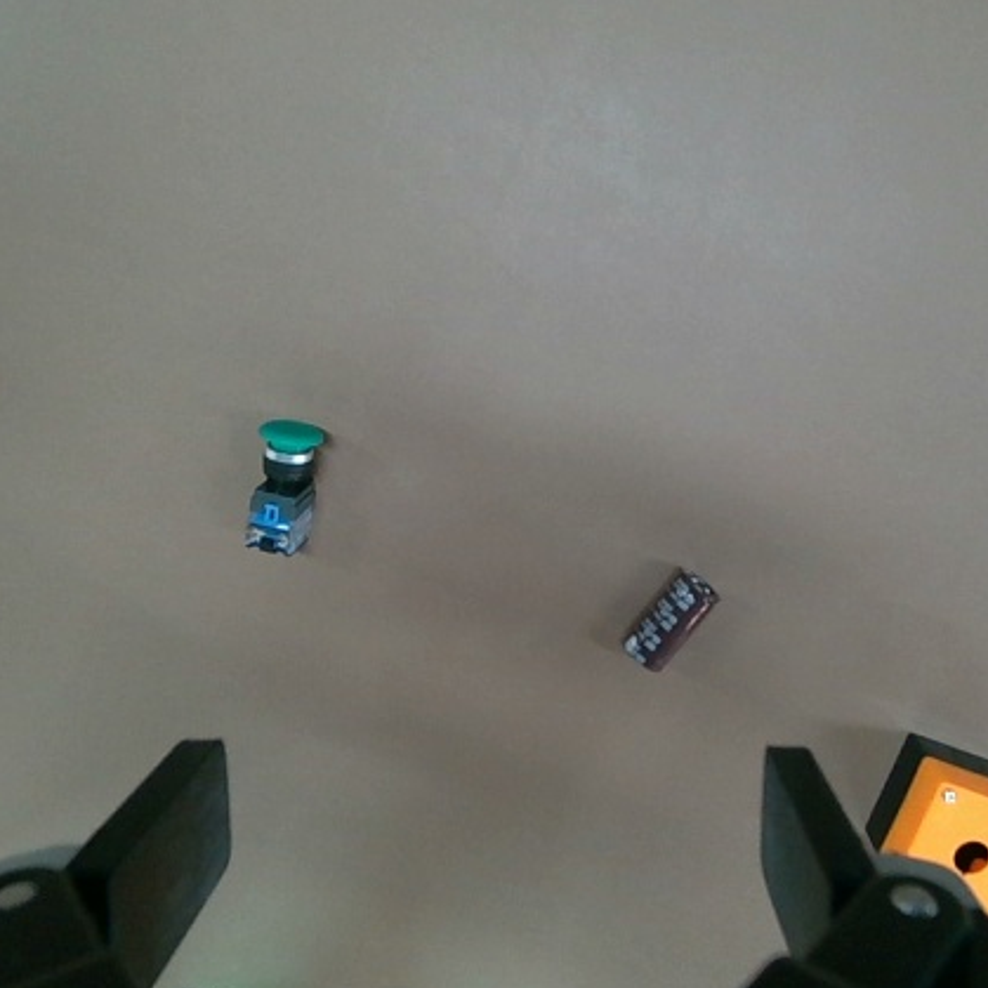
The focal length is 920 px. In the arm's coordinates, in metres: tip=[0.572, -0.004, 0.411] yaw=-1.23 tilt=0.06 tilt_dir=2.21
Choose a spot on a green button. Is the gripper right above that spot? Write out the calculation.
Green button: at (288, 435)
Spot straight below the gripper: (580, 443)
Offset right in the picture: about -0.176 m
Offset up in the picture: about 0.009 m
Picture right, in the arm's axes = (cos(yaw), sin(yaw)) = (cos(-1.23), sin(-1.23)) = (0.334, -0.942)
Picture up, in the arm's axes = (-sin(yaw), cos(yaw)) = (0.942, 0.334)
Move = offset right * picture right + offset up * picture up = -0.176 * (0.334, -0.942) + 0.009 * (0.942, 0.334) = (-0.050, 0.169) m
Goal = tip + move = (0.572, -0.004) + (-0.050, 0.169) = (0.522, 0.165) m
Length of the move = sqrt((-0.050)^2 + 0.169^2) = 0.176 m
Lined up (within 0.02 m)? 0.176 >= 0.02, so no
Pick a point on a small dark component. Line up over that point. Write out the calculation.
Small dark component: at (687, 600)
Spot straight below the gripper: (580, 443)
Offset right in the picture: about 0.066 m
Offset up in the picture: about -0.096 m
Picture right, in the arm's axes = (cos(yaw), sin(yaw)) = (cos(-1.23), sin(-1.23)) = (0.334, -0.942)
Picture up, in the arm's axes = (-sin(yaw), cos(yaw)) = (0.942, 0.334)
Move = offset right * picture right + offset up * picture up = 0.066 * (0.334, -0.942) + (-0.096) * (0.942, 0.334) = (-0.068, -0.094) m
Goal = tip + move = (0.572, -0.004) + (-0.068, -0.094) = (0.504, -0.098) m
Length of the move = sqrt((-0.068)^2 + (-0.094)^2) = 0.116 m
Already lined up (within 0.02 m)? 0.116 >= 0.02, so no
